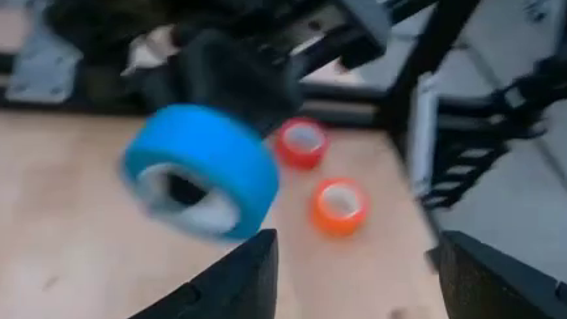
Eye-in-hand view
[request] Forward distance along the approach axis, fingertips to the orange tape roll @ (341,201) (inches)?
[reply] Approximately 12.8 inches
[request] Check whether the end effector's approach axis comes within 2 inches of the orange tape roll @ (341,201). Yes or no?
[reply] No
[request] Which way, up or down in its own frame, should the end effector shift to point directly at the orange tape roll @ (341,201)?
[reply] Down
